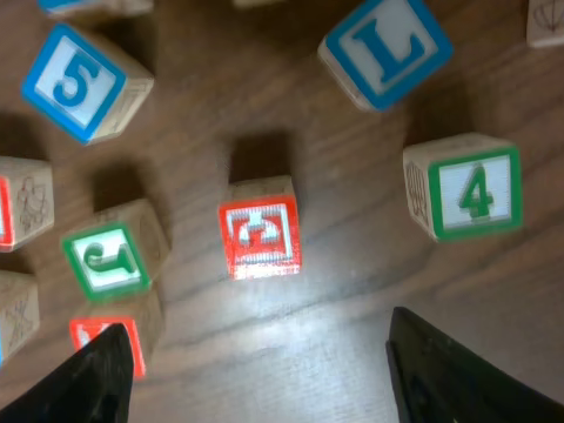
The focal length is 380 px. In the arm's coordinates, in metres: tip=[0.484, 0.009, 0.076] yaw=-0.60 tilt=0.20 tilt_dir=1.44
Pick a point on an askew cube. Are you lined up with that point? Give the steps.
Askew cube: pixel (259, 222)
Going straight down, the gripper lands at: (262, 265)
Error right in the picture: about -0.001 m
Error up in the picture: about 0.017 m
Picture right, in the arm's axes = (cos(yaw), sin(yaw)) = (cos(-0.60), sin(-0.60)) = (0.825, -0.565)
Picture up, in the arm's axes = (-sin(yaw), cos(yaw)) = (0.565, 0.825)
Move = error right * picture right + error up * picture up = -0.001 * (0.825, -0.565) + 0.017 * (0.565, 0.825) = (0.009, 0.015) m
Goal = tip + move = (0.484, 0.009) + (0.009, 0.015) = (0.493, 0.024) m
Distance to move = sqrt(0.009^2 + 0.015^2) = 0.017 m
Lined up (within 0.02 m)? 0.017 < 0.02, so yes
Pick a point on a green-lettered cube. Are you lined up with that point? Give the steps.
Green-lettered cube: pixel (118, 248)
Going straight down, the gripper lands at: (262, 265)
Error right in the picture: about -0.058 m
Error up in the picture: about 0.005 m
Picture right, in the arm's axes = (cos(yaw), sin(yaw)) = (cos(-0.60), sin(-0.60)) = (0.825, -0.565)
Picture up, in the arm's axes = (-sin(yaw), cos(yaw)) = (0.565, 0.825)
Move = error right * picture right + error up * picture up = -0.058 * (0.825, -0.565) + 0.005 * (0.565, 0.825) = (-0.045, 0.037) m
Goal = tip + move = (0.484, 0.009) + (-0.045, 0.037) = (0.439, 0.046) m
Distance to move = sqrt((-0.045)^2 + 0.037^2) = 0.058 m
Lined up (within 0.02 m)? 0.058 >= 0.02, so no
